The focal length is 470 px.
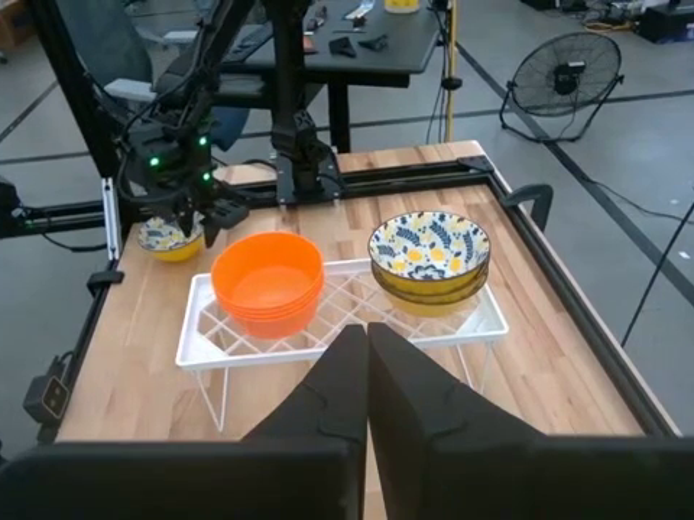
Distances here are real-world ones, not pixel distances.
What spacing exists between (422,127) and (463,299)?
2639mm

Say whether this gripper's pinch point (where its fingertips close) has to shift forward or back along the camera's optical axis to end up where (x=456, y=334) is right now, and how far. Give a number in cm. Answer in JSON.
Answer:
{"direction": "forward", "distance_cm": 38.5}

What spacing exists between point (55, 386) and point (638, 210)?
7.982ft

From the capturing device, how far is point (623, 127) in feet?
9.39

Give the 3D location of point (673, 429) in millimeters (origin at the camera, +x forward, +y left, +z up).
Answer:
(542, -368, -192)

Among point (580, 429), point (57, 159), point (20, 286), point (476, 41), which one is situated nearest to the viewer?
point (580, 429)

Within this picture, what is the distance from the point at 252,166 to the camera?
1.02 metres

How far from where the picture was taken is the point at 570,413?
58.2 cm

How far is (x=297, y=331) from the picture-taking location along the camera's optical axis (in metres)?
0.49

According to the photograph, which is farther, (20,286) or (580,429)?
(20,286)

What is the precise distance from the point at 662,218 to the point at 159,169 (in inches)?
90.58

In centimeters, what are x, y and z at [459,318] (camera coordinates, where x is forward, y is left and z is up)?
(49.1, -11.5, -6.1)

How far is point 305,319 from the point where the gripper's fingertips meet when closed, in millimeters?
385

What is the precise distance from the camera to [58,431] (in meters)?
0.58

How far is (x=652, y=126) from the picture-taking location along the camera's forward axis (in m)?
2.86

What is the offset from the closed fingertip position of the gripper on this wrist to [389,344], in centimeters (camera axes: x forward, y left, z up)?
(-1.7, -0.3, 0.3)

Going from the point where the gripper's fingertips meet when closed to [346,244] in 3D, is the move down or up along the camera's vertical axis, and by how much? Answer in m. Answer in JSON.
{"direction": "up", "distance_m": 0.046}

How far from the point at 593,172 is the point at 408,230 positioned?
93.19 inches

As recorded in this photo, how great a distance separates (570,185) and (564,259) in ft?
1.96

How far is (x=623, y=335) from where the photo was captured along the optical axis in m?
1.68

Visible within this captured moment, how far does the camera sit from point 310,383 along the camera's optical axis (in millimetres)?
73

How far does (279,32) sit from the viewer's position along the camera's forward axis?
74.2 cm

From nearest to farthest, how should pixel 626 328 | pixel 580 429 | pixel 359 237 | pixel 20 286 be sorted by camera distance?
pixel 580 429
pixel 359 237
pixel 626 328
pixel 20 286

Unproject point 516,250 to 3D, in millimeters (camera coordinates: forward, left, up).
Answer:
(813, -289, 16)

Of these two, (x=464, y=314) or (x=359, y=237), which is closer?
(x=464, y=314)

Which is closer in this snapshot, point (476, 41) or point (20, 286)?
point (20, 286)

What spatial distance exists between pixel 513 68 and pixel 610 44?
1.14 metres
